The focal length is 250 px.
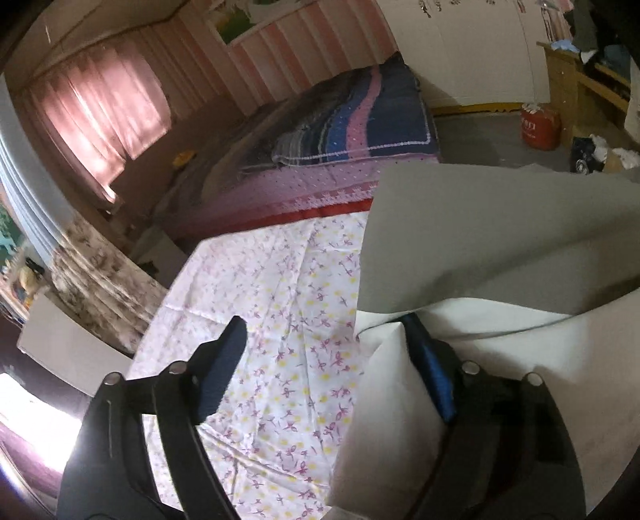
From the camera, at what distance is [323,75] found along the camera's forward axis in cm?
221.7

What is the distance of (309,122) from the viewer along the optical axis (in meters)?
1.12

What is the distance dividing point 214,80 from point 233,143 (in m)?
1.78

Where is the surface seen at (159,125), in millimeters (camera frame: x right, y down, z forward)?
(-1669, -1347, 1878)

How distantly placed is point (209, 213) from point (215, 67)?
240.1 centimetres

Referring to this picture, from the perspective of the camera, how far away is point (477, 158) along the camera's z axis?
3.963 feet

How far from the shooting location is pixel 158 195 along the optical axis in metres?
1.85

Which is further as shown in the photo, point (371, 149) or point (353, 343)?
point (371, 149)

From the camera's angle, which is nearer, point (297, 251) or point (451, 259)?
point (451, 259)

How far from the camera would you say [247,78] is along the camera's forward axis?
2372 millimetres

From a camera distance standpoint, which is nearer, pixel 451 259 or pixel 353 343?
pixel 451 259

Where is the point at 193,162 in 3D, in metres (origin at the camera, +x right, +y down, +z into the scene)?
(-1.143, -0.842, 1.893)

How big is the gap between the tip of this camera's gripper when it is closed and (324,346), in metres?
0.02

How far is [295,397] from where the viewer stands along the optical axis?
0.12 metres

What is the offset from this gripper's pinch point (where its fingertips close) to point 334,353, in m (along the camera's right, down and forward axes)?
(0.008, 0.020, 0.001)

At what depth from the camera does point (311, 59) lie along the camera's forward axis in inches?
82.00

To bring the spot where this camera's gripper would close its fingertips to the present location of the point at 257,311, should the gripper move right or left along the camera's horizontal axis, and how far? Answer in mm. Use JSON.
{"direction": "left", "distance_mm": 47}

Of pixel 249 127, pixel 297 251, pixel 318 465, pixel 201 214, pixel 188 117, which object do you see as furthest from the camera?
pixel 188 117

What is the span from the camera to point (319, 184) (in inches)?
41.59

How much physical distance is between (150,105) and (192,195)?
150.0cm

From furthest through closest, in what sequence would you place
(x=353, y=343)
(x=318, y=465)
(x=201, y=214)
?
(x=201, y=214), (x=353, y=343), (x=318, y=465)

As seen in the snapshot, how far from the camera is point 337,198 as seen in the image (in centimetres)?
109.3

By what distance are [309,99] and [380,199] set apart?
1922mm

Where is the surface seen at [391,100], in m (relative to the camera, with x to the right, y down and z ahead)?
(0.324, -0.712, 0.933)

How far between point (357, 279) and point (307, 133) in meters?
1.02

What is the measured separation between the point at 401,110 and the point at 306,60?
209.5cm

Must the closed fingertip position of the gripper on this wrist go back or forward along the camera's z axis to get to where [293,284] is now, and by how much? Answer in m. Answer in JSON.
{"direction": "forward", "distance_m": 0.051}
